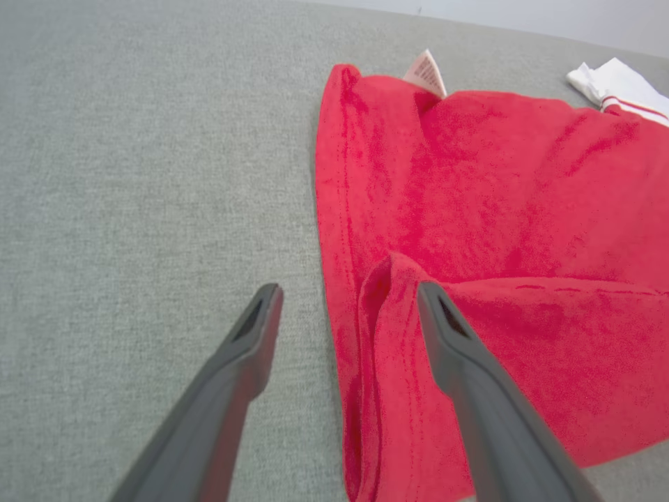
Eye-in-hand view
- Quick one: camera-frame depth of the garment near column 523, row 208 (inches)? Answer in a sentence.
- The distance between the lens and the garment near column 523, row 208 is 8in.
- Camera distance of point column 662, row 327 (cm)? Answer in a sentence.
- The camera sees point column 662, row 327 at a depth of 17cm.
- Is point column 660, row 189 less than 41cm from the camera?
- yes
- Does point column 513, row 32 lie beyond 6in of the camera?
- yes
